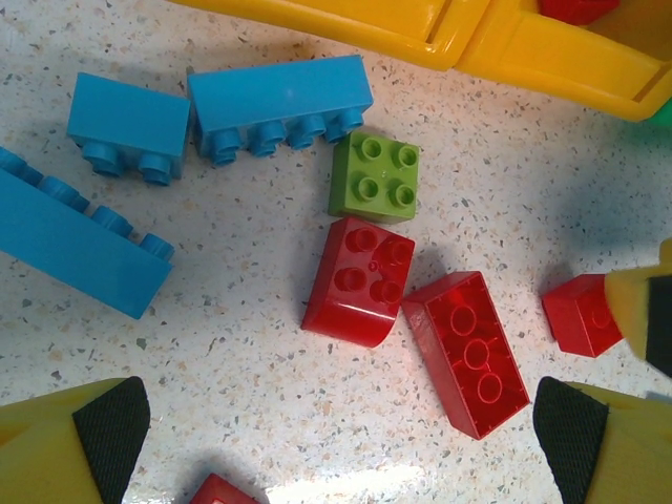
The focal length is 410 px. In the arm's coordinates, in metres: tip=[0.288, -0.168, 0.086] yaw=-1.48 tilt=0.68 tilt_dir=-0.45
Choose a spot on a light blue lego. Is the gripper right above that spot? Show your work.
Light blue lego: at (250, 109)
Where the gripper would land: (269, 353)
Error right in the image: about -0.015 m
Error up in the image: about 0.085 m
Image right, in the arm's axes = (cos(yaw), sin(yaw)) = (cos(-1.48), sin(-1.48)) = (0.091, -0.996)
Image up, in the arm's axes = (-sin(yaw), cos(yaw)) = (0.996, 0.091)
Move = error right * image right + error up * image up = -0.015 * (0.091, -0.996) + 0.085 * (0.996, 0.091) = (0.083, 0.023) m
Target = tip + move = (0.288, -0.168) + (0.083, 0.023) = (0.371, -0.145) m
Length of the move = sqrt(0.083^2 + 0.023^2) = 0.086 m
Lined up (within 0.02 m)? 0.086 >= 0.02, so no
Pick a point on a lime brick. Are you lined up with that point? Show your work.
Lime brick: at (374, 173)
Where the gripper would land: (269, 353)
Error right in the image: about 0.037 m
Error up in the image: about 0.072 m
Image right, in the arm's axes = (cos(yaw), sin(yaw)) = (cos(-1.48), sin(-1.48)) = (0.091, -0.996)
Image up, in the arm's axes = (-sin(yaw), cos(yaw)) = (0.996, 0.091)
Move = error right * image right + error up * image up = 0.037 * (0.091, -0.996) + 0.072 * (0.996, 0.091) = (0.075, -0.030) m
Target = tip + move = (0.288, -0.168) + (0.075, -0.030) = (0.363, -0.198) m
Length of the move = sqrt(0.075^2 + (-0.030)^2) = 0.081 m
Lined up (within 0.02 m)? 0.081 >= 0.02, so no
